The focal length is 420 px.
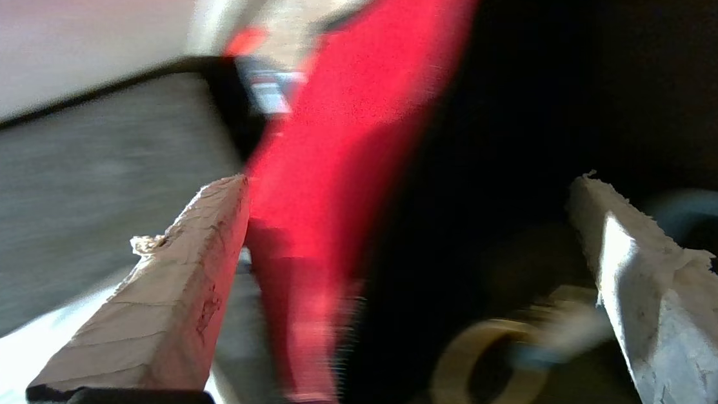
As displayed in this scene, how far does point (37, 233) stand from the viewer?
0.638 metres

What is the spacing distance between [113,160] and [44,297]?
9.26 inches

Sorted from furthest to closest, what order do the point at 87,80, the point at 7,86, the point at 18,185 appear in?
1. the point at 18,185
2. the point at 87,80
3. the point at 7,86

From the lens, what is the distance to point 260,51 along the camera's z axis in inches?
24.81

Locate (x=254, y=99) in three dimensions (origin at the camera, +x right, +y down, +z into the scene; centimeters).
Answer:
(-19.1, -18.8, 78.0)

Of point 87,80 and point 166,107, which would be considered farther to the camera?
point 166,107

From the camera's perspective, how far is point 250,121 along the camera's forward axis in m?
0.783

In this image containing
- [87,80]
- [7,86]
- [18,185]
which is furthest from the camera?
[18,185]

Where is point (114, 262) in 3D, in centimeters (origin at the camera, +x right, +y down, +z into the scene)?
(-39.5, 9.9, 68.2)

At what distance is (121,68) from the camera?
20.71 inches

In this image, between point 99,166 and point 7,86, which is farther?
point 99,166

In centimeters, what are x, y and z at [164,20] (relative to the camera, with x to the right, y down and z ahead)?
(-18.4, -17.1, 40.5)

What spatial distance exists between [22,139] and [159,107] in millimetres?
190

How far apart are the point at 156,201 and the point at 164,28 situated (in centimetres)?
34.6

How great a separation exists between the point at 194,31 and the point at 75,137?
1.012ft

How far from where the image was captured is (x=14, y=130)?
2.018 feet

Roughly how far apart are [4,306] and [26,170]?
0.682 feet

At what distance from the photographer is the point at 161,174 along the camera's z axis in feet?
2.272

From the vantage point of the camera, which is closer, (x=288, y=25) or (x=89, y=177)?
(x=288, y=25)

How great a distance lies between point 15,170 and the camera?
2.033ft

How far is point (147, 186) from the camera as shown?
68.6cm

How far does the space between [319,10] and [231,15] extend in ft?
0.398

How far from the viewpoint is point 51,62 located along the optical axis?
1.320 ft
